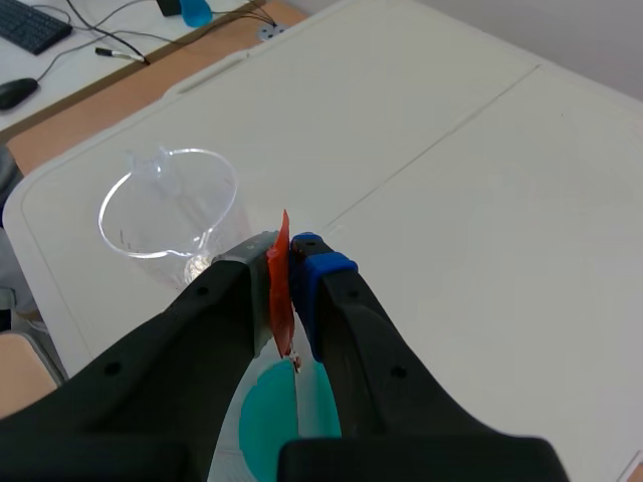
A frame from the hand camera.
1. Does the point at (112, 257) appear closer to the camera than the point at (492, 424) in this picture?
No.
2. distance from the point at (550, 204) to the point at (564, 445)?
19 cm.
3. Which one is farther, camera-wise: the point at (486, 292) or the point at (574, 388)?
The point at (486, 292).
4. Which one is deeper in the image, the point at (564, 445) or the point at (550, 204)?
The point at (550, 204).
5. what is distance between the point at (112, 257) and the point at (486, 292)
32 cm.
